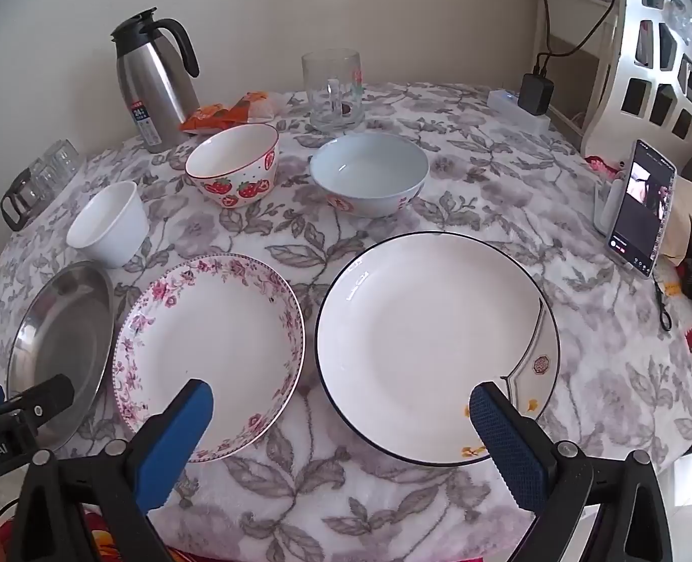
Q1. The surface at [171, 419] or the surface at [372, 428]: which one is nearer the camera? Answer in JSON.
A1. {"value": "surface at [171, 419]"}

Q2. Tell me which of the surface at [395, 550] and the surface at [468, 394] sits nearer to the lens. Answer in JSON.
A2. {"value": "surface at [395, 550]"}

Q3. Which is closer: the surface at [594, 334], the surface at [421, 143]? Answer in JSON.
A3. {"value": "surface at [594, 334]"}

Q4. Distance of the surface at [469, 141] from the lens, in m? No need to be exact. Answer in JSON.
A4. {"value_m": 0.38}

